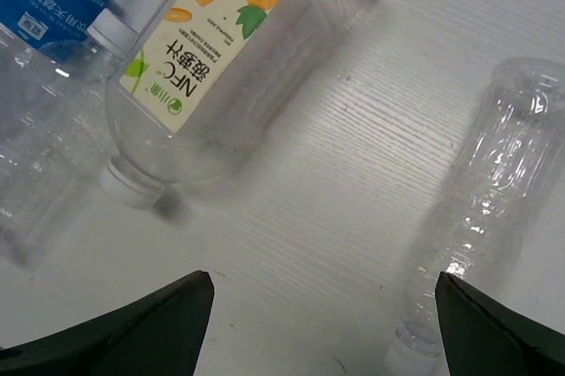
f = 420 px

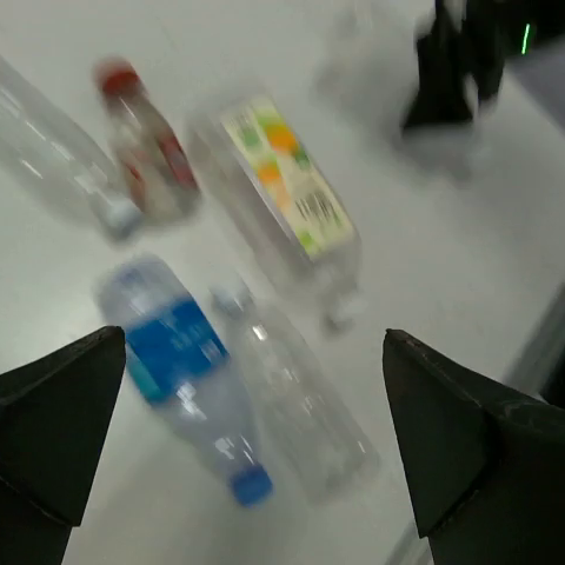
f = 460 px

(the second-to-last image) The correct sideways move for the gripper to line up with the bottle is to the right.
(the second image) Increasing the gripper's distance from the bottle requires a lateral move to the right.
